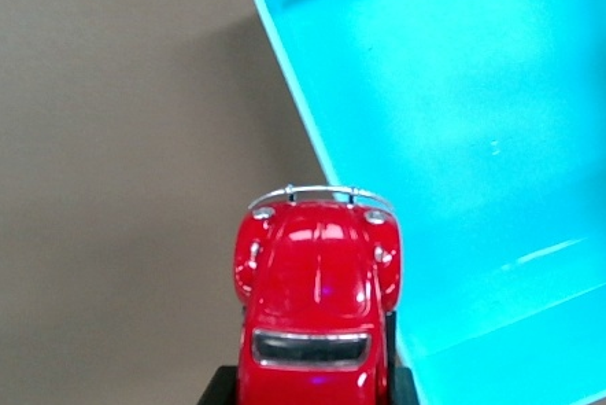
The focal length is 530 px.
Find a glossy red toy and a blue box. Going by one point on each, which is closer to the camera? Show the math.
Glossy red toy: at (316, 267), depth: about 13.4 cm
Blue box: at (514, 54), depth: about 37.6 cm
Depths: 13.4 < 37.6
Closer: glossy red toy
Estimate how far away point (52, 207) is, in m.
0.372
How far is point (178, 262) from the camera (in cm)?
39.6
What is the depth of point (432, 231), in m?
0.409
